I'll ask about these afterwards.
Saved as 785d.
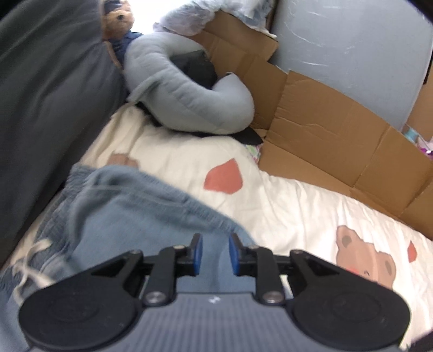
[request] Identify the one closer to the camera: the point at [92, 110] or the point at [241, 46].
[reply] The point at [92, 110].
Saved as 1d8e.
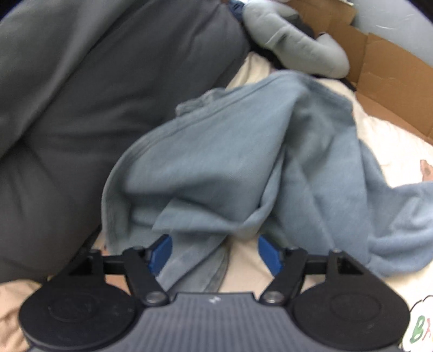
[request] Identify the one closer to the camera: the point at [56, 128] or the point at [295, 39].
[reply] The point at [56, 128].
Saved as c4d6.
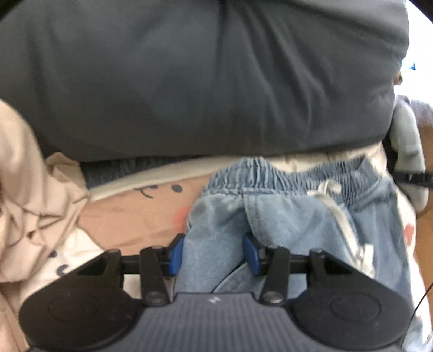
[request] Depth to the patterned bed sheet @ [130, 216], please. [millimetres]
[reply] 171 millimeters.
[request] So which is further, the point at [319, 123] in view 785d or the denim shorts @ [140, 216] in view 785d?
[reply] The point at [319, 123] in view 785d.
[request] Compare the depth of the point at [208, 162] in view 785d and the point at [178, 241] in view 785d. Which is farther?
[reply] The point at [208, 162] in view 785d.
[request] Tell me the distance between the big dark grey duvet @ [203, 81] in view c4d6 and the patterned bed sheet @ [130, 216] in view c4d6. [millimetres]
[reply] 138 millimeters.
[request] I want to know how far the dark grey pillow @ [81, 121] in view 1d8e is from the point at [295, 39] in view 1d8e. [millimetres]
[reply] 391 millimeters.
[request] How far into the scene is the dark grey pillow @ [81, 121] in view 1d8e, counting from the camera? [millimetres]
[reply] 205 millimeters.
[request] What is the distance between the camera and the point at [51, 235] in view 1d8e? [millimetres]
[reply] 201 millimeters.
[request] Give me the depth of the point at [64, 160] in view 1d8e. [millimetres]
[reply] 206 millimeters.
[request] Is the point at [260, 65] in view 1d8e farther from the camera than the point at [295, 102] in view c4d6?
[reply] Yes.
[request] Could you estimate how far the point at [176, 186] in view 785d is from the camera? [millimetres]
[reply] 288 millimeters.
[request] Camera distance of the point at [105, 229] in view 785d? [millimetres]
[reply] 202 millimeters.
